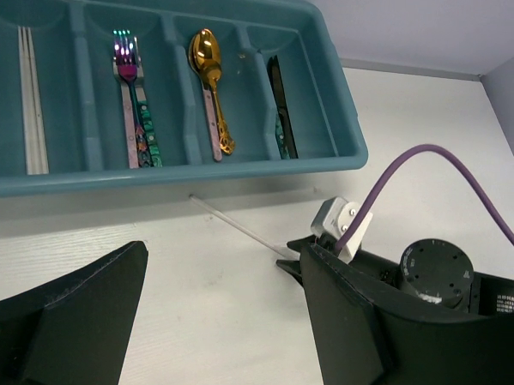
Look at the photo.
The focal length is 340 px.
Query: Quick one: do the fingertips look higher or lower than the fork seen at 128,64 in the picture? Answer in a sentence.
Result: The fingertips are lower in the picture.
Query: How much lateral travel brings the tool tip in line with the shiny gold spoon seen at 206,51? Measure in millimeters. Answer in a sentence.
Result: The TCP must translate sideways to align with the shiny gold spoon seen at 206,51, by 43 millimeters to the left.
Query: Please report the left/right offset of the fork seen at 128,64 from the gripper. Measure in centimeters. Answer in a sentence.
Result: The lateral offset of the fork seen at 128,64 from the gripper fingertips is 14.9 centimeters to the left.
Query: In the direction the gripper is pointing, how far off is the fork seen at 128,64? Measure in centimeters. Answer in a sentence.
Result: The remaining forward travel before the fingers are even with the fork seen at 128,64 is 37.5 centimeters.
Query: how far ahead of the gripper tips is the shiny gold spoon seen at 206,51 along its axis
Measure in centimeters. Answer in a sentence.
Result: In the pointing direction, the distance still to close between the jaws and the shiny gold spoon seen at 206,51 is 43.3 centimeters.
